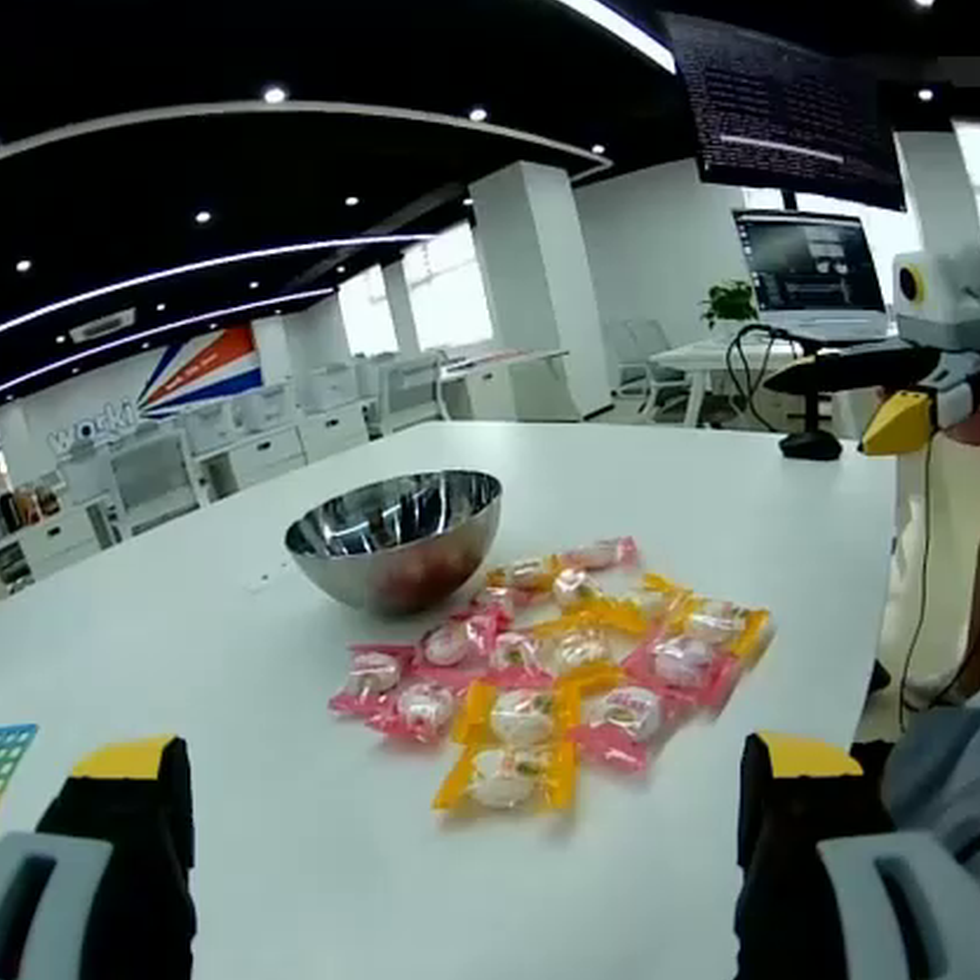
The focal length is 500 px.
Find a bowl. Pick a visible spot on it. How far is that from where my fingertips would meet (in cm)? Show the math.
Where the fingertips would meet: at (457, 699), depth ≈ 12.4 cm
Bowl: at (363, 562), depth ≈ 35.8 cm
Ahead = object depth - fingertip depth = 35.8 - 12.4 = 23.4 cm
Right of the fingertips ≈ -7.3 cm
Down from the fingertips ≈ -1.1 cm
Distance = √(ahead² + right² + down²) = √(23.4² + (-7.3)² + (-1.1)²) = 24.5 cm
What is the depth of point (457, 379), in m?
3.093
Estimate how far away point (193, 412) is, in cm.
209.9
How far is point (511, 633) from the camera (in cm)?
35.1
